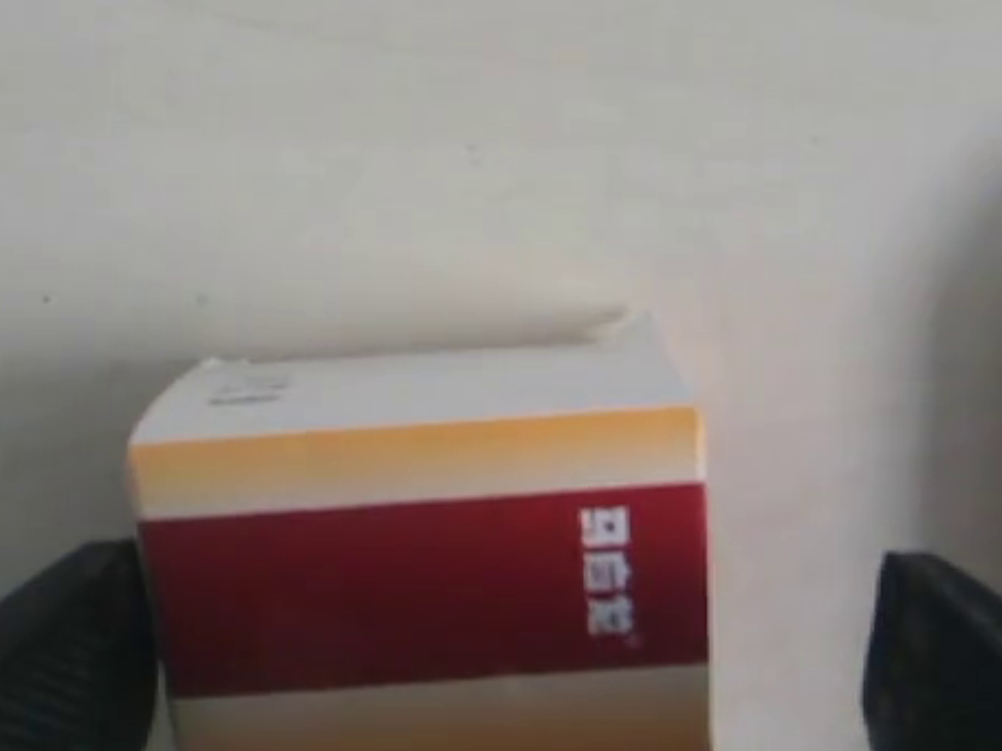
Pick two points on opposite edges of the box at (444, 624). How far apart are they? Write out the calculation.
True size ≈ 5.5 cm
Endpoints: (161, 632), (705, 617)
Size in the image = √((705 - 161)² + (632 - 617)²) = 544 px
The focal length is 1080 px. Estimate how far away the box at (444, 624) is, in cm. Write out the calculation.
Distance from the camera = focal length · true size / size in the image = 1080 · 5.5 / 544 = 10.9 cm
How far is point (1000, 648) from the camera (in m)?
0.095
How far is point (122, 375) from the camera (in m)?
0.140
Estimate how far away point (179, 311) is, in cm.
13.8
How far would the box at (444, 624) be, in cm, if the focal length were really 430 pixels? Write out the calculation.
Distance from the camera = focal length · true size / size in the image = 430 · 5.5 / 544 = 4.3 cm
